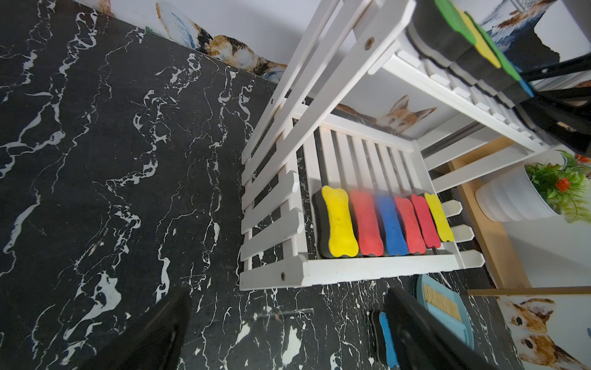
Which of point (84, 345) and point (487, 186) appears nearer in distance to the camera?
point (84, 345)

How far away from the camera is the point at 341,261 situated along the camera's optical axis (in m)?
0.20

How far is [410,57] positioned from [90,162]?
1.172 ft

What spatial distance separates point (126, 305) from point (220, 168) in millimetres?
197

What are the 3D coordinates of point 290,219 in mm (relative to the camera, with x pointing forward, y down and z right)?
(179, 31, 1)

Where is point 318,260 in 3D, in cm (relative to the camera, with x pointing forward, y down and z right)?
(18.9, 6.8, 2.7)

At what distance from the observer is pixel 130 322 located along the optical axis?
0.22 meters

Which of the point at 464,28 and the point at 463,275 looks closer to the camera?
the point at 464,28

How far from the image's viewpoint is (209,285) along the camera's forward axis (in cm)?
27.1

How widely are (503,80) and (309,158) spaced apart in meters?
0.18

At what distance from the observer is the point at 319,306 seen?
0.33 m

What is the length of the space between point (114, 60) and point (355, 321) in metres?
0.56

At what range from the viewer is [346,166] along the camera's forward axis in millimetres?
282

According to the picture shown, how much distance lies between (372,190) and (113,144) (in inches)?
14.20

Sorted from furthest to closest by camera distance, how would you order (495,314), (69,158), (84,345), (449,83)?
1. (495,314)
2. (69,158)
3. (84,345)
4. (449,83)

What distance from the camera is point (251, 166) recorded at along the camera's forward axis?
12.34 inches

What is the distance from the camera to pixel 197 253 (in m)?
0.28

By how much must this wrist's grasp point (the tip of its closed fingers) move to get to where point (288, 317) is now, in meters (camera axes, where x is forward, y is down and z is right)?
(0.203, 0.134, 0.000)

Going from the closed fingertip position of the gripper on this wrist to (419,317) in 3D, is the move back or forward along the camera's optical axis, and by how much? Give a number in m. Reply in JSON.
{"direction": "back", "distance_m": 0.022}

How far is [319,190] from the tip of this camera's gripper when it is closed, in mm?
151

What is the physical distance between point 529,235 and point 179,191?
0.87m

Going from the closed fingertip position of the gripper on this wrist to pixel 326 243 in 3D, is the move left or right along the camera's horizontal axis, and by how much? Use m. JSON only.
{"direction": "right", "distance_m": 0.035}

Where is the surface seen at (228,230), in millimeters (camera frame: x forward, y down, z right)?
(310, 69, -90)

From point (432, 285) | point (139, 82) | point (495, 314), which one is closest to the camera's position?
point (139, 82)

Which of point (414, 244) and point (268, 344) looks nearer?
point (414, 244)

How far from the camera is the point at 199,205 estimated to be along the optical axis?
304mm

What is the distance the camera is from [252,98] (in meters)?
0.44
